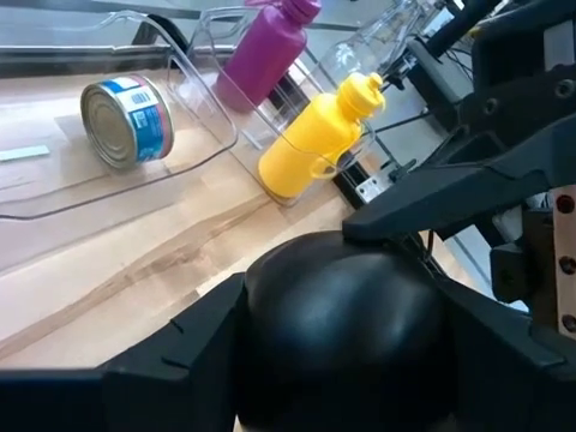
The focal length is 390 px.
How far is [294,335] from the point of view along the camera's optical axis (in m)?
0.077

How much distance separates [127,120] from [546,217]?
12.80 inches

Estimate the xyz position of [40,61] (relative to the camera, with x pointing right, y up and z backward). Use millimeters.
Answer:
(-249, 155, -401)

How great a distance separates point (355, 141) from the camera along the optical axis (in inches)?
18.12

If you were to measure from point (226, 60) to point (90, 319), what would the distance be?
409mm

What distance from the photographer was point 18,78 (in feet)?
1.289

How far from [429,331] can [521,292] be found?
0.281ft

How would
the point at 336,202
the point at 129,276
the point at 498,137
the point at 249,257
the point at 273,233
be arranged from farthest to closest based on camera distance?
the point at 336,202 → the point at 273,233 → the point at 249,257 → the point at 129,276 → the point at 498,137

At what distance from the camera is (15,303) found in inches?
11.52

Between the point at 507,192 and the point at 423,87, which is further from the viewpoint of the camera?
the point at 423,87

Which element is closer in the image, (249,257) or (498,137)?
(498,137)

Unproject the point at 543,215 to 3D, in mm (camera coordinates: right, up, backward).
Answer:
(94, 0, -138)

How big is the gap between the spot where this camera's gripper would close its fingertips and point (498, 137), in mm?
73

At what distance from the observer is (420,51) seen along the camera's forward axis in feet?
2.882

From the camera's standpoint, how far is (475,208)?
0.309ft

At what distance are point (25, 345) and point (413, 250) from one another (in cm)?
53.4

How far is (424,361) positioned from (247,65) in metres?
0.511

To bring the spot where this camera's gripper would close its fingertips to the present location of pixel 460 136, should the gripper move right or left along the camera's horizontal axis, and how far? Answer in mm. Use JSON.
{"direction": "right", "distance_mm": 45}

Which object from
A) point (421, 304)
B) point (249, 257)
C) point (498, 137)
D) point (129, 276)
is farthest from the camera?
point (249, 257)

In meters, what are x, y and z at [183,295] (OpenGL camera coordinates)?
(-0.099, -0.076, -0.373)

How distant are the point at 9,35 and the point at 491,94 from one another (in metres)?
0.451

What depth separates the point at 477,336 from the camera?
7.6 centimetres

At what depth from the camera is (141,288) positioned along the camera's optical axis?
1.161 feet

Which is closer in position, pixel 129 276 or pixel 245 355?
pixel 245 355

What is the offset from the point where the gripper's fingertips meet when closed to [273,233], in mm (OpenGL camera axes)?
(-33, -2, -381)

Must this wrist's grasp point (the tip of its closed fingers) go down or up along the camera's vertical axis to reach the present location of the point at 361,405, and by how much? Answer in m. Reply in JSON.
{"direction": "down", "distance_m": 0.017}

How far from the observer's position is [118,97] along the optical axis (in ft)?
1.131
